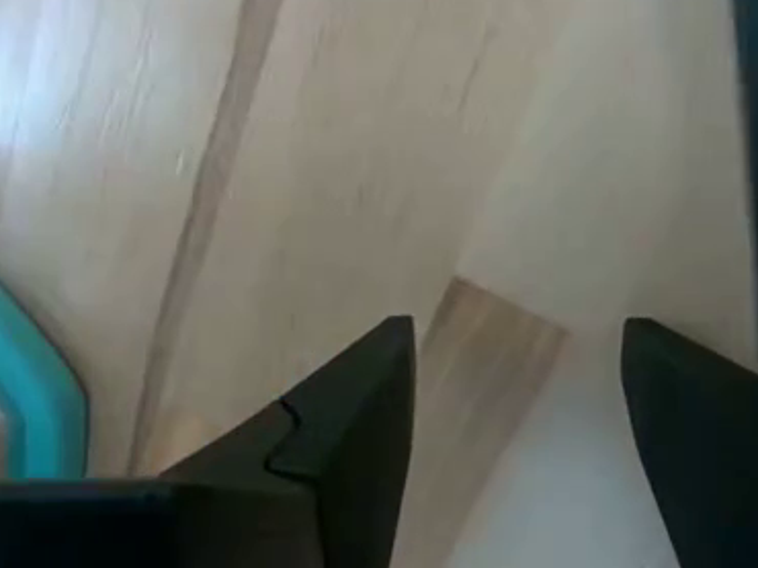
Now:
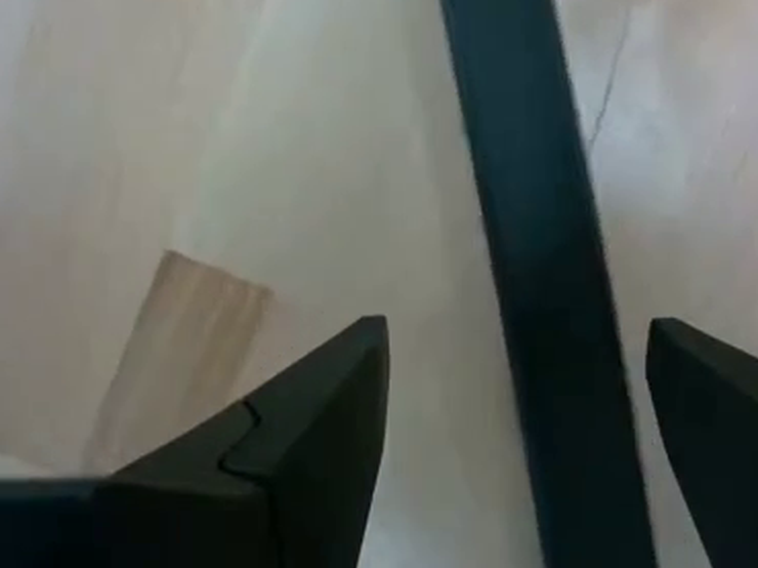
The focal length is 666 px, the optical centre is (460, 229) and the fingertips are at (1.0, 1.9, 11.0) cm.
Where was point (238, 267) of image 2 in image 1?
[530, 301]
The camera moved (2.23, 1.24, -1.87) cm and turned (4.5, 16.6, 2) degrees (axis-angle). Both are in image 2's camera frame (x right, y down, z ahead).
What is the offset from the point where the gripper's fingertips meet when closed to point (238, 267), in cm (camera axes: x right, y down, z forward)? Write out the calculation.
Same point in image 1: (530, 301)
Lens distortion: small
With the camera's turn undone = (530, 301) rotated by (-4.5, -16.6, -2) degrees = (338, 357)
Disparity in x = 338 − 238 = 100 px
Pixels from centre = 338 − 460 = -122 px
Depth = (focal length × move right − pixels from centre × move ahead) / disparity = (666 × 2.23 − (-122) × (-1.87)) / 100 = (1485.18 − 228.14) / 100 = 1257.04 / 100 = 12.6 cm
Right of the camera = (x − centre x) × depth / focal length = (238 − 460) × 12.6 / 666 = -4.2 cm
Down from the camera = (y − centre y) × depth / focal length = (267 − 229) × 12.6 / 666 = 0.7 cm
Offset = (right, down, depth) − fingertips = (-4.2, 0.7, 12.6) − (1.0, 1.9, 11.0) = (-5.2, -1.2, 1.6) cm
Between the fingers? no
